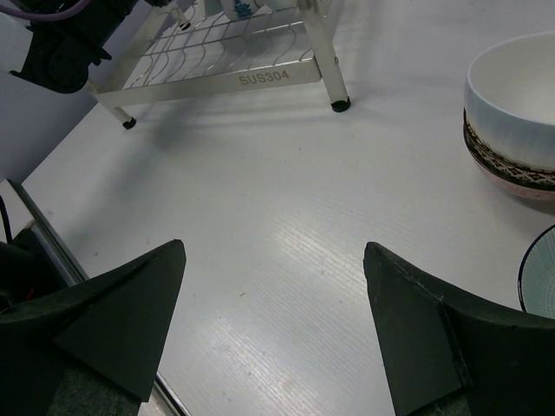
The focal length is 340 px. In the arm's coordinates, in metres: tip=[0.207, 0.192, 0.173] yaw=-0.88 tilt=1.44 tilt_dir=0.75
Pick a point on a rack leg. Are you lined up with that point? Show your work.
Rack leg: pixel (323, 45)
Where the gripper would land if lowered vertically: (361, 328)
Error right in the image ≈ 0.010 m, ignoring height (the point only appears left of the landing spot because of the viewpoint)
Error up in the image ≈ 0.260 m
Image right, in the arm's axes = (cos(yaw), sin(yaw)) = (cos(-0.88), sin(-0.88)) = (0.637, -0.771)
Image up, in the arm's axes = (-sin(yaw), cos(yaw)) = (0.771, 0.637)
Move = error right × image right + error up × image up = 0.010 × (0.637, -0.771) + 0.260 × (0.771, 0.637) = (0.207, 0.158) m
Goal = tip + move = (0.207, 0.192) + (0.207, 0.158) = (0.414, 0.350) m
Distance to move = √(0.207² + 0.158²) = 0.260 m
Lined up (within 0.02 m)? 0.260 ≥ 0.02, so no
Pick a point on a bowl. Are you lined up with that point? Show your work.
Bowl: pixel (509, 88)
Where the gripper would land if lowered vertically: (361, 328)
Error right in the image ≈ 0.143 m
Error up in the image ≈ 0.141 m
Image right, in the arm's axes = (cos(yaw), sin(yaw)) = (cos(-0.88), sin(-0.88)) = (0.637, -0.771)
Image up, in the arm's axes = (-sin(yaw), cos(yaw)) = (0.771, 0.637)
Move = error right × image right + error up × image up = 0.143 × (0.637, -0.771) + 0.141 × (0.771, 0.637) = (0.200, -0.020) m
Goal = tip + move = (0.207, 0.192) + (0.200, -0.020) = (0.407, 0.172) m
Distance to move = √(0.200² + (-0.020)²) = 0.201 m
Lined up (within 0.02 m)? 0.201 ≥ 0.02, so no
